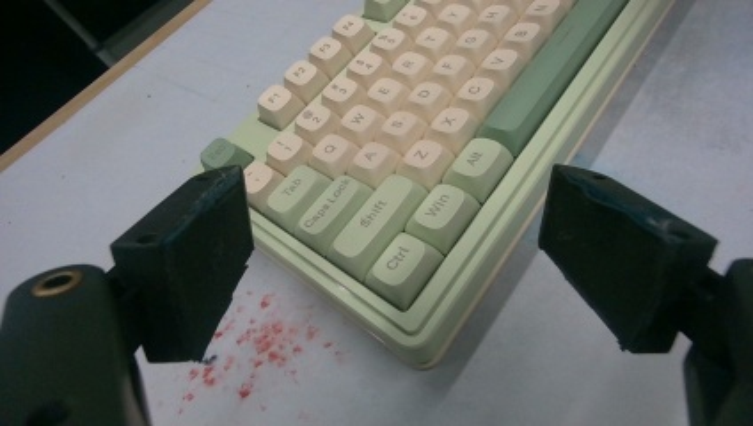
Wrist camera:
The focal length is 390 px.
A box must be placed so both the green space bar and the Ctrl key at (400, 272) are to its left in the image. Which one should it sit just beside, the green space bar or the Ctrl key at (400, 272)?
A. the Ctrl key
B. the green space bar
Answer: B.
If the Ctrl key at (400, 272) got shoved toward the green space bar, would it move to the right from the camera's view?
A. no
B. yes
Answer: B.
